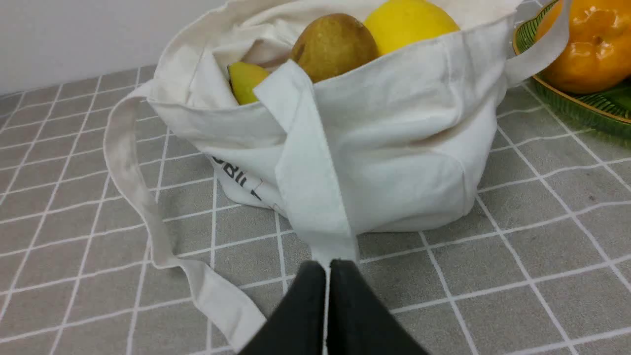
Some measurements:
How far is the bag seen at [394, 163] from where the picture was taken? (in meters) 0.233 m
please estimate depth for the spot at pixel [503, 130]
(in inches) 14.0 in
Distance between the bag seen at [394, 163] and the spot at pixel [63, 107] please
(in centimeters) 41.9 cm
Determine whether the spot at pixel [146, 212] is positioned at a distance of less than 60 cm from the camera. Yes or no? yes
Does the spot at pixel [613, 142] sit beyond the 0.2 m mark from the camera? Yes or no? yes
